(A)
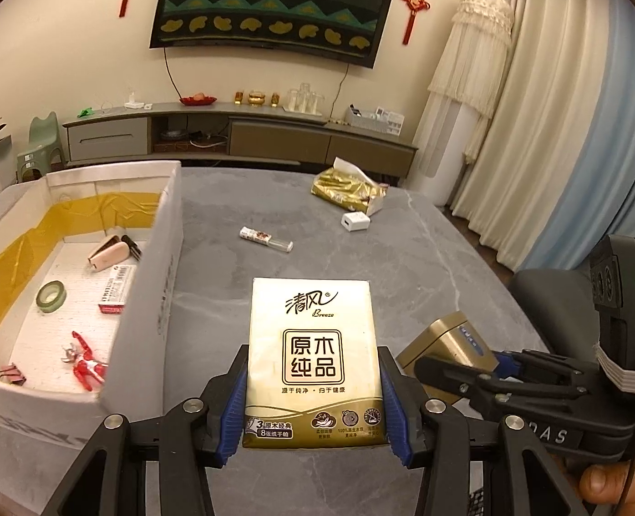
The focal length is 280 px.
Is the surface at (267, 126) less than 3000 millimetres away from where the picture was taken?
Yes.
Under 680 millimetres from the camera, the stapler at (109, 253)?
Yes.
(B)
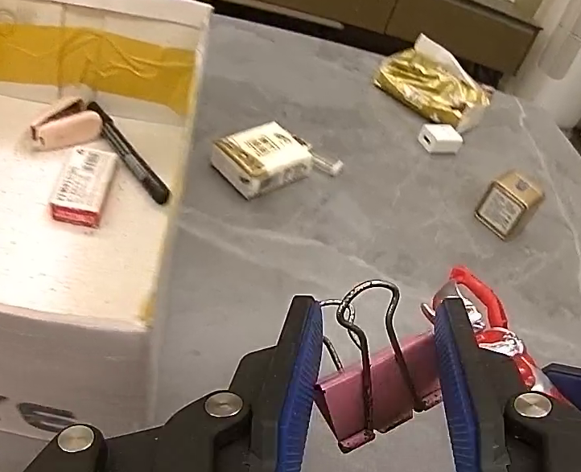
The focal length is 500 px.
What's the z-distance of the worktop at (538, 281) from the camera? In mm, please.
426
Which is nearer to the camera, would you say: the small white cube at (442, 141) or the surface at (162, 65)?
surface at (162, 65)
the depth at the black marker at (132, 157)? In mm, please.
378
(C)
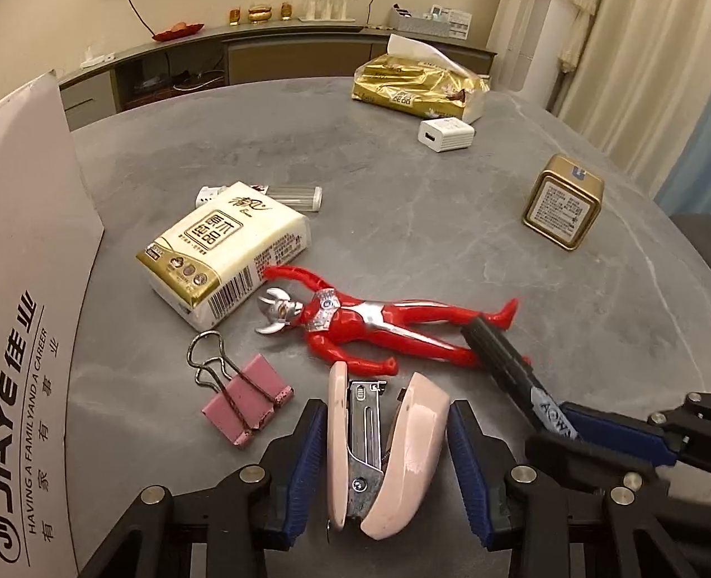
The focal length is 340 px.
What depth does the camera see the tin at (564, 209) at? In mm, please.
194
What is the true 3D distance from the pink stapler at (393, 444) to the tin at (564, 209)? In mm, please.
189
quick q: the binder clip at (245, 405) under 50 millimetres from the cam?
No.
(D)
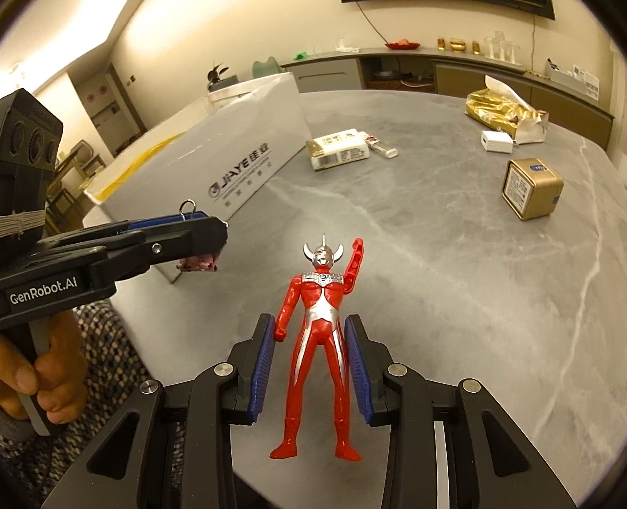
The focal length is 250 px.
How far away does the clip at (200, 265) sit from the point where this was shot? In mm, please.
134
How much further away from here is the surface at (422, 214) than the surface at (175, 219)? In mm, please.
93
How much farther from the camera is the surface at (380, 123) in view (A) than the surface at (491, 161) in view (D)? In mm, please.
1498
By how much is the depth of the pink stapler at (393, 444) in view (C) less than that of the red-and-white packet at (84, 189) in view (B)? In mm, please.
239
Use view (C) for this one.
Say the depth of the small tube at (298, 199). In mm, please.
204
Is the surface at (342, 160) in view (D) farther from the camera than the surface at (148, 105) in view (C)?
No.
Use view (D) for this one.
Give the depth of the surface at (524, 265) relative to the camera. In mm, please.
162
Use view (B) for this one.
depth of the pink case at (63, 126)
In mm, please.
369
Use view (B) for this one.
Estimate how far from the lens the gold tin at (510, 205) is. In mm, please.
440
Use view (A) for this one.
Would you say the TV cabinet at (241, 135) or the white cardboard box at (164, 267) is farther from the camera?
TV cabinet
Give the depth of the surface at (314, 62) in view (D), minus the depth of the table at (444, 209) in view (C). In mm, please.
1173
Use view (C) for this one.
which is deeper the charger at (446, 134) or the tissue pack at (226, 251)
charger
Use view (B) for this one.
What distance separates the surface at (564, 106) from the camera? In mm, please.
1770
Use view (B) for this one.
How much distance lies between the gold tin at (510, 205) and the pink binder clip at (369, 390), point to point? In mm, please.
384
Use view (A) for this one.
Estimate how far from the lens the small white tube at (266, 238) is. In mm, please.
405
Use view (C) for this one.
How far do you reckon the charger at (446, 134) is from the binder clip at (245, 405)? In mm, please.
260
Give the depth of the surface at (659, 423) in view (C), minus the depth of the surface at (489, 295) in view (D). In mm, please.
-71
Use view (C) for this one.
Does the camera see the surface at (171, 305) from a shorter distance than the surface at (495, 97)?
Yes.
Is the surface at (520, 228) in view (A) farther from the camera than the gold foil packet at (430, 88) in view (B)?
Yes.
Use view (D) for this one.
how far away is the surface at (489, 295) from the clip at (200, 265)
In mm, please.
201
